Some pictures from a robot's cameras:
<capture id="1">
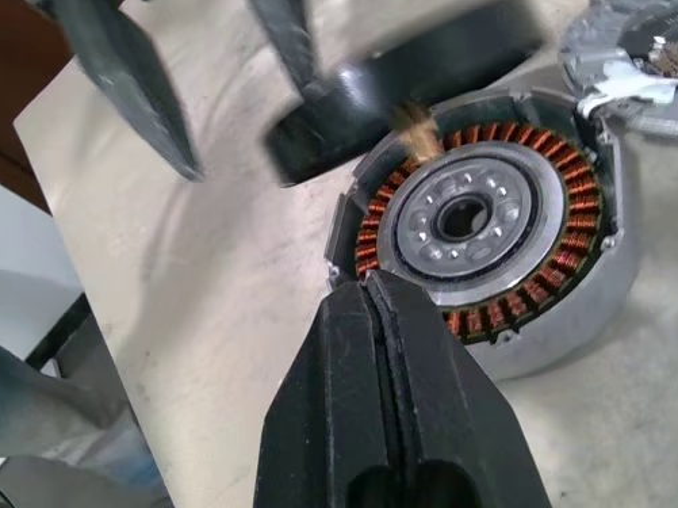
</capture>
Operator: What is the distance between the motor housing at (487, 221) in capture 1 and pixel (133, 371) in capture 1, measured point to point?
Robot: From the motor housing at (487, 221) in capture 1 to pixel (133, 371) in capture 1 it is 0.189 metres.
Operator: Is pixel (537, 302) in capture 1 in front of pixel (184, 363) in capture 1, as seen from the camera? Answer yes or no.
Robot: Yes
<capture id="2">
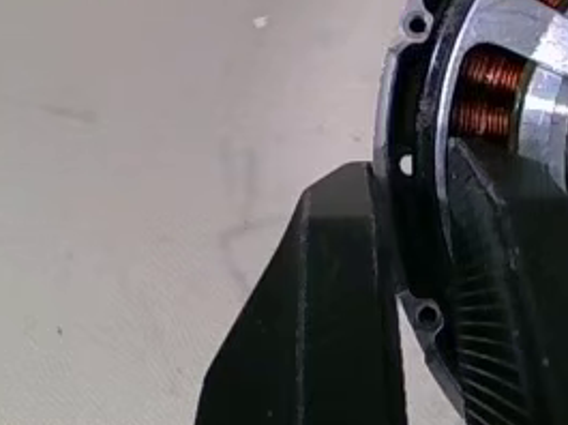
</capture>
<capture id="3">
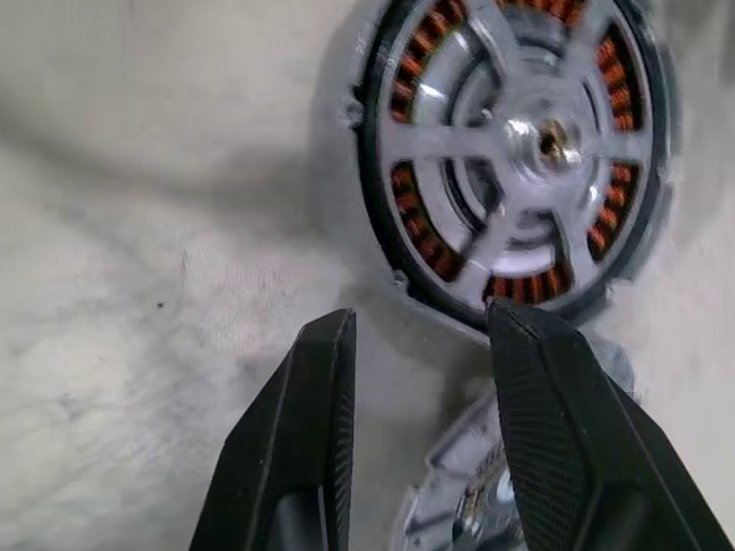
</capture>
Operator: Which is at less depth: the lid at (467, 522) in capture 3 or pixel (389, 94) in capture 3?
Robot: Of the lid at (467, 522) in capture 3 and pixel (389, 94) in capture 3, the camera is closer to pixel (389, 94) in capture 3.
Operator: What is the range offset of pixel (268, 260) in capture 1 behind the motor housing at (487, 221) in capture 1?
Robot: Pixel (268, 260) in capture 1 is more remote from the camera than the motor housing at (487, 221) in capture 1 by 0.089 metres.
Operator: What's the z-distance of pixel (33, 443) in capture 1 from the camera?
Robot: Along the camera's viewing axis, pixel (33, 443) in capture 1 is 0.736 metres out.
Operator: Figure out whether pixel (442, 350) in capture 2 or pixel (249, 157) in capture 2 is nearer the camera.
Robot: Measured from the camera, the closer of pixel (249, 157) in capture 2 and pixel (442, 350) in capture 2 is pixel (442, 350) in capture 2.
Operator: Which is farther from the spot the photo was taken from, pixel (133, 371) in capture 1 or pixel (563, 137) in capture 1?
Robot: For pixel (133, 371) in capture 1 versus pixel (563, 137) in capture 1, the deeper object is pixel (133, 371) in capture 1.
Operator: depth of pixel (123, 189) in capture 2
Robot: Pixel (123, 189) in capture 2 is at a depth of 0.157 metres.
